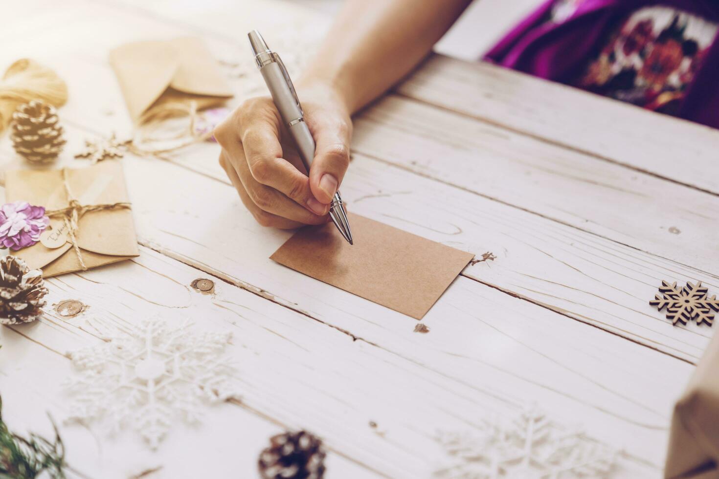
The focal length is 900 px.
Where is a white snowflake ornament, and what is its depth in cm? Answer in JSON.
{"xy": [151, 378], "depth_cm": 43.5}
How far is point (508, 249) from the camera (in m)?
0.502
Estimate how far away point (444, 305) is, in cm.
47.1
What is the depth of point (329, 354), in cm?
44.6
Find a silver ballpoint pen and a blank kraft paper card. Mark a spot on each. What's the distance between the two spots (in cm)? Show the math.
Silver ballpoint pen: pixel (293, 118), depth ≈ 51.0 cm
Blank kraft paper card: pixel (375, 263), depth ≈ 49.3 cm
Gap across the image ≈ 9.4 cm
Depth gap = 51.0 − 49.3 = 1.7 cm
Total distance = √(gap across the image² + depth gap²) = √(9.4² + 1.7²) = 9.6 cm
